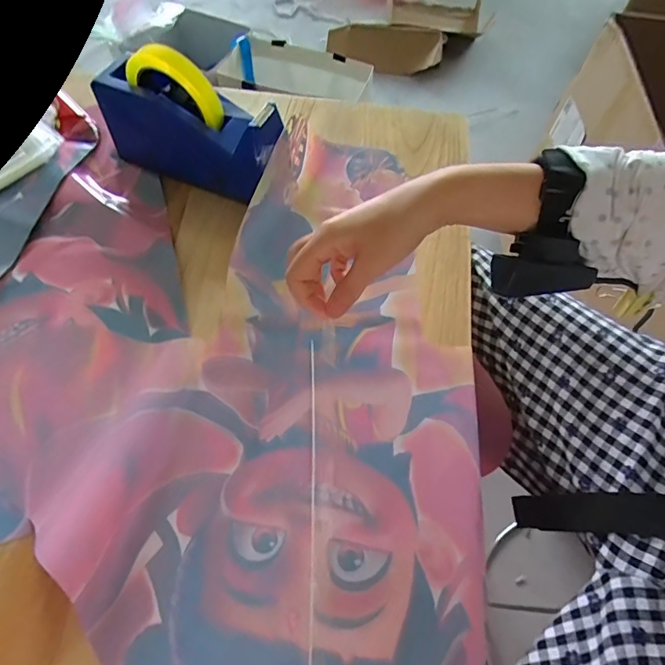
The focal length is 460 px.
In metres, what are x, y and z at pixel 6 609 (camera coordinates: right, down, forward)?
(-0.238, 0.202, 0.336)

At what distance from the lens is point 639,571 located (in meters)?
0.351

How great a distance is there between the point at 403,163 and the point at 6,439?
0.533 meters

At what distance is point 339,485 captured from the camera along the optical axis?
0.380m

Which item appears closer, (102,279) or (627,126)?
(102,279)

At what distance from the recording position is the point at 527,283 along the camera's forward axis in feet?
1.122

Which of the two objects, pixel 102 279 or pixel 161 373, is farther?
pixel 102 279

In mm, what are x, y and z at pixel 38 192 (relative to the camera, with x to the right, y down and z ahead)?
(-328, -156, 515)

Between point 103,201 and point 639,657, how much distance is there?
0.641m

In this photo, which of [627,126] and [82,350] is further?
[627,126]

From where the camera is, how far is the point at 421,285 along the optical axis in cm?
48.6

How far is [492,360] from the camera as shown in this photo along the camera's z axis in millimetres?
503

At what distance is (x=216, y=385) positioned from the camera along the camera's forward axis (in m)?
0.423

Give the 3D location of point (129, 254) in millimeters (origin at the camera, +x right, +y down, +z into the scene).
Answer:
(-215, -83, 488)

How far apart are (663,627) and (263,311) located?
0.406 m

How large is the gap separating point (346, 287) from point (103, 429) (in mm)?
245

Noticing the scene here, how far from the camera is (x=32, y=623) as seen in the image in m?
0.334

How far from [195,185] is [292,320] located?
221 millimetres

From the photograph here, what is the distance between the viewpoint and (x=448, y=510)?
0.370 meters

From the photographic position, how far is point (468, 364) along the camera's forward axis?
44.5 centimetres

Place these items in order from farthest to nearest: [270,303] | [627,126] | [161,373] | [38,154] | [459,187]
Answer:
[627,126]
[38,154]
[270,303]
[161,373]
[459,187]

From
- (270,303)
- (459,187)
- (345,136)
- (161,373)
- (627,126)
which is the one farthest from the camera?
(627,126)

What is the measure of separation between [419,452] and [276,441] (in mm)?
124
